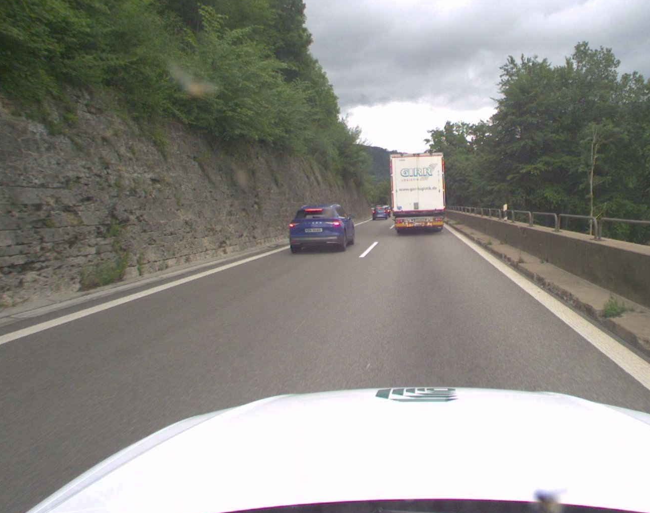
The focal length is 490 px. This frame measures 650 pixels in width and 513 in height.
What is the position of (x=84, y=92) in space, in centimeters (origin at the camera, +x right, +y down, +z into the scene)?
(-534, -376, 1194)

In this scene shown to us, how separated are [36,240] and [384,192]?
15.3 metres

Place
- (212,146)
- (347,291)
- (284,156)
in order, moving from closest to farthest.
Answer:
(347,291) → (212,146) → (284,156)

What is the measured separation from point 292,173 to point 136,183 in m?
17.2

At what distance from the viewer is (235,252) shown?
1752cm

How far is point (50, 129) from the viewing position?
34.3 ft

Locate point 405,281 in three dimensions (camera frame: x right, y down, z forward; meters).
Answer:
(1.66, 0.47, 9.62)

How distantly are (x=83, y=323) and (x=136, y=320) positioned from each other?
2.45 ft

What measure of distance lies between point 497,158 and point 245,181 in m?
38.8

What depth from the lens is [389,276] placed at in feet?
34.5

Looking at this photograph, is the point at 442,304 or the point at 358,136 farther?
the point at 358,136

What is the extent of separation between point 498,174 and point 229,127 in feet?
140

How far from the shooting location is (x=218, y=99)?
18.9 metres

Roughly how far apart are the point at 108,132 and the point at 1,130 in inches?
116

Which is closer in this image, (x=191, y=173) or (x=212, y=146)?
(x=191, y=173)

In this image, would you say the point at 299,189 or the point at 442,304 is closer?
the point at 442,304

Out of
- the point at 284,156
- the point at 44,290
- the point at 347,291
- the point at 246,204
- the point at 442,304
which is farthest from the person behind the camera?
the point at 284,156

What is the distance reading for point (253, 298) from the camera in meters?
8.59

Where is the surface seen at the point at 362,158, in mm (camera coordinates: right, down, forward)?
(4286, -10469, 51790)

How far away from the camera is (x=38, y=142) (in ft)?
33.3

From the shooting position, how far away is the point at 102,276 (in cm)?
1067

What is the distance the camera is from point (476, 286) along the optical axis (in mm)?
8561

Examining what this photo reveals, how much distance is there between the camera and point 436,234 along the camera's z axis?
74.2ft
